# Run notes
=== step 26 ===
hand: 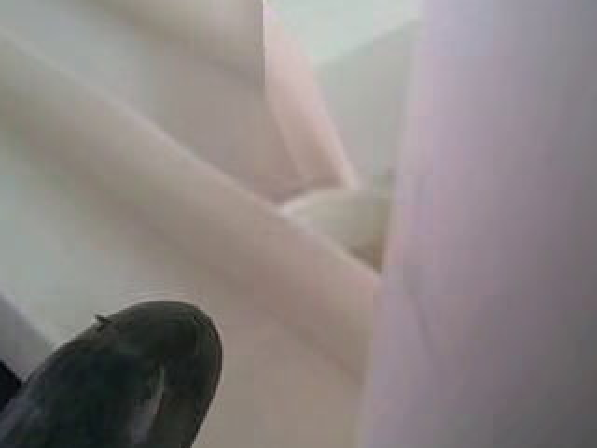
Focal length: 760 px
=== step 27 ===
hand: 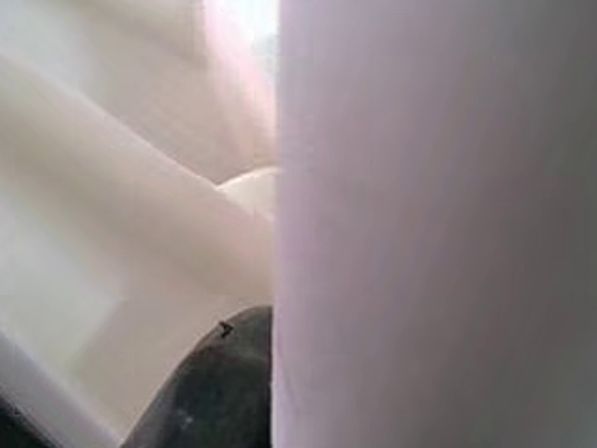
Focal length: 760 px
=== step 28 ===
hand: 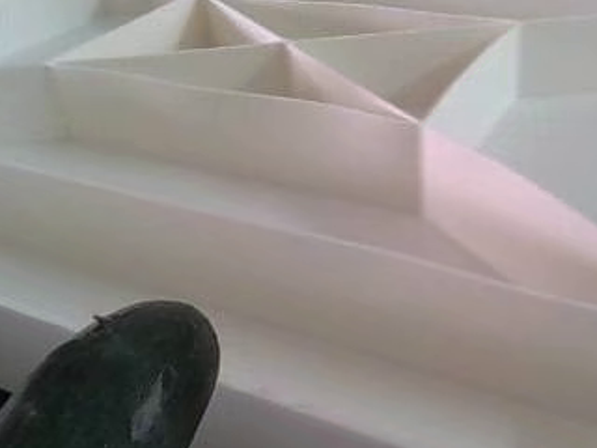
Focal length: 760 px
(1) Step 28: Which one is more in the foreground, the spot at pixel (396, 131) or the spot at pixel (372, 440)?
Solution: spot at pixel (372, 440)
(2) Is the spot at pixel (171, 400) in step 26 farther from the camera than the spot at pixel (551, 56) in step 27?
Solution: yes
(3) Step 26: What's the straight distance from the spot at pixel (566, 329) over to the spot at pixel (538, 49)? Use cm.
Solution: 2.1
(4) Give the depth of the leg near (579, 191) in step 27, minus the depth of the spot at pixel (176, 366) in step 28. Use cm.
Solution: -3.8
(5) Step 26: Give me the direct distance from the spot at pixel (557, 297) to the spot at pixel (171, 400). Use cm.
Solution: 4.0
